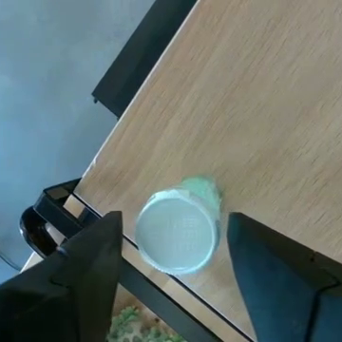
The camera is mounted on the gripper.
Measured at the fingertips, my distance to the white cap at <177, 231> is 0.5 inches.
